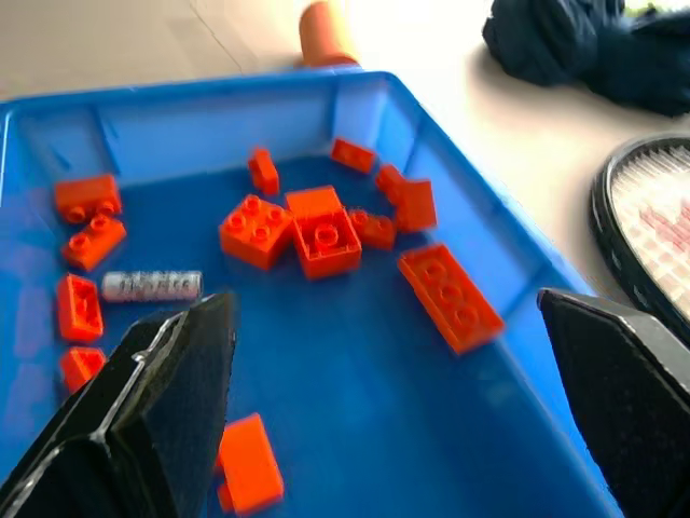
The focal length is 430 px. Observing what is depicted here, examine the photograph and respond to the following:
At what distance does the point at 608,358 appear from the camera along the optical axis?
7.3cm

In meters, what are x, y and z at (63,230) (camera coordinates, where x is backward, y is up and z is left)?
(-0.231, 0.016, 0.152)

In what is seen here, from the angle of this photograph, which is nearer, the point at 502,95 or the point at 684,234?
the point at 684,234

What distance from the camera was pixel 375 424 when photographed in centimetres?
18.7

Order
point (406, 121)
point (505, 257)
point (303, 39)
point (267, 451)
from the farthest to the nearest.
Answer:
point (303, 39), point (406, 121), point (505, 257), point (267, 451)

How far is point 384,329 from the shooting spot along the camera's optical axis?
217 millimetres

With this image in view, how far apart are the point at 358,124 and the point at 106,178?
164 mm

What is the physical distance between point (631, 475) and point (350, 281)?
0.170 m

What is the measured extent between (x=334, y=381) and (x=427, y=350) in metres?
0.049

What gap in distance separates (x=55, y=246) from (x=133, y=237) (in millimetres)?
38

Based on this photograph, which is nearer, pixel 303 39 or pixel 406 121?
pixel 406 121

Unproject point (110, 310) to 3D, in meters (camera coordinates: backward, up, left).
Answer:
(-0.207, -0.025, 0.113)

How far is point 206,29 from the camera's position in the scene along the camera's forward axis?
1.282ft

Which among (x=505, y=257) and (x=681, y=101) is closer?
(x=505, y=257)

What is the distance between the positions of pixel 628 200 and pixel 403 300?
0.182 metres

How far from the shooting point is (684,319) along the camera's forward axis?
0.709 feet

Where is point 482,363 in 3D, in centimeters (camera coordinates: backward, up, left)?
(-21.0, -5.1, -7.1)

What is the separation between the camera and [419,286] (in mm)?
225

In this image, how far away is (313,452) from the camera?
0.177 metres

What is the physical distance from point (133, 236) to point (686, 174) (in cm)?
38.6

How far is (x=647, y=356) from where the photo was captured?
6.5 centimetres

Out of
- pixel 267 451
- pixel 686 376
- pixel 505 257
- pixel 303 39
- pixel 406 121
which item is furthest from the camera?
pixel 303 39

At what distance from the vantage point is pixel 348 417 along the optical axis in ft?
0.617
